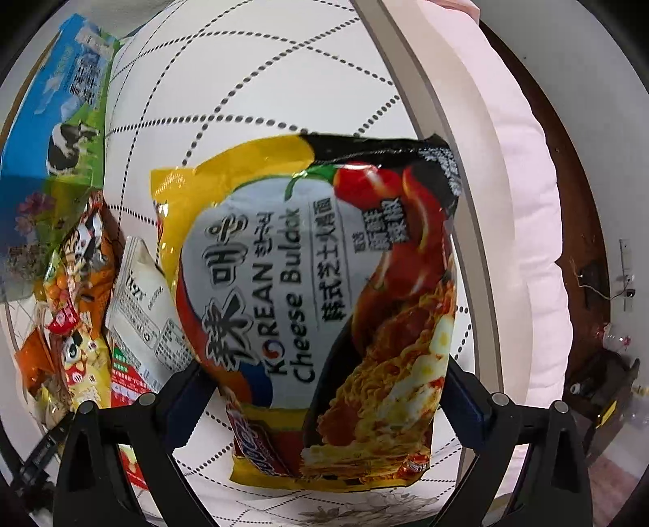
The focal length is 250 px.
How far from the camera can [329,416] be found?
0.261ft

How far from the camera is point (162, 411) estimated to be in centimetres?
6.2

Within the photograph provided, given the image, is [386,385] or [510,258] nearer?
[386,385]

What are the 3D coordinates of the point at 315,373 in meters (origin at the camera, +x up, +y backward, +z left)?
(-0.032, -0.077, 0.002)

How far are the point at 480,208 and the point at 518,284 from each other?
0.063m

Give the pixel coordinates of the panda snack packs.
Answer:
(83, 357)

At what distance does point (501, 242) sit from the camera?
0.420 feet

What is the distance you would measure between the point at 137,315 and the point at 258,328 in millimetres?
106

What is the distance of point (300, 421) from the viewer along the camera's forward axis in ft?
0.265

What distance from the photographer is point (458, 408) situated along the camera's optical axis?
7.7 centimetres

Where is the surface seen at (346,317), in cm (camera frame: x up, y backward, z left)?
(-1.3, -7.5, -0.7)

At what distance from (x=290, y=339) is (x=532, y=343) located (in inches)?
7.59

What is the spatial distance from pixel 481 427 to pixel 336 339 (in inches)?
2.30

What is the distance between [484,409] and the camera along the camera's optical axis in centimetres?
6.3

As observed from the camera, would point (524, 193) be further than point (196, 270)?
Yes

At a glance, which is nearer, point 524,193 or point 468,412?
point 468,412

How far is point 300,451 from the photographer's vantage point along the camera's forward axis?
3.40 inches

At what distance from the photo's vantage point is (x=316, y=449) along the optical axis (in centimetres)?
8.5
